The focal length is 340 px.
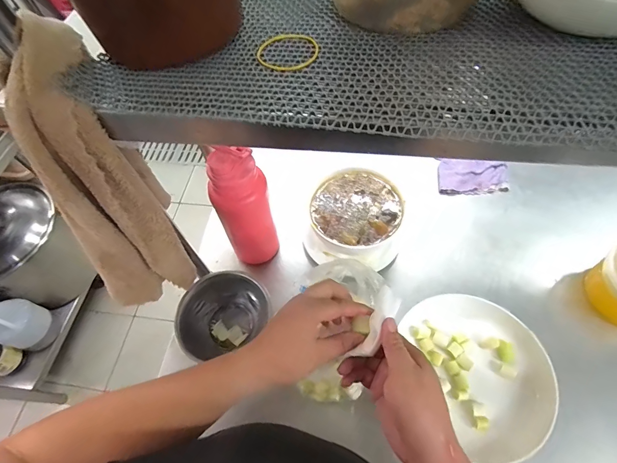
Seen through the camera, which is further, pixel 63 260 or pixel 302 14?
pixel 63 260

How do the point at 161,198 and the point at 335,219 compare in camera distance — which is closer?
the point at 161,198

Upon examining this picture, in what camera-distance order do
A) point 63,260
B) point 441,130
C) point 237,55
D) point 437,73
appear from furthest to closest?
point 63,260 > point 237,55 > point 437,73 > point 441,130

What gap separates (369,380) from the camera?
39.6 centimetres

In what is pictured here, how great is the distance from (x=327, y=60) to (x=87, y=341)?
1796mm

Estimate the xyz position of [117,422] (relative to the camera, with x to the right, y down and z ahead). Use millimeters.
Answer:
(-174, 174, 313)

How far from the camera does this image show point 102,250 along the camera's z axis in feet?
1.174

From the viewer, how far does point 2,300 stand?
1.273 metres

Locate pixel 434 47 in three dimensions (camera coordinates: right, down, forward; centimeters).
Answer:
(9.9, -14.4, 26.9)

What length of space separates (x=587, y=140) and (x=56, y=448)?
0.468 meters

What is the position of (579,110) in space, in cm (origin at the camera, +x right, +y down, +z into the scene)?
(17.7, -7.9, 22.5)

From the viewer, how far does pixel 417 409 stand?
1.031 feet

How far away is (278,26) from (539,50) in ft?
0.683

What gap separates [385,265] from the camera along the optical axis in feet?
2.108

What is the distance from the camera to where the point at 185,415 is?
0.334m

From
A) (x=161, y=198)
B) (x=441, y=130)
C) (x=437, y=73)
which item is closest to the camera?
(x=441, y=130)

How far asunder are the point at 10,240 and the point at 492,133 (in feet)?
5.057

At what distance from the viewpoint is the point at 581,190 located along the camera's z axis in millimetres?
715

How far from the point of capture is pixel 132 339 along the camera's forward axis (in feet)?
5.246

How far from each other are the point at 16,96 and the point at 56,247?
1249 millimetres

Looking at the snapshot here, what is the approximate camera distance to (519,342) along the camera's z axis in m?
0.529

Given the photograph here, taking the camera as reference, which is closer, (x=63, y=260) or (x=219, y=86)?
(x=219, y=86)

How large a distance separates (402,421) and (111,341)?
5.421ft
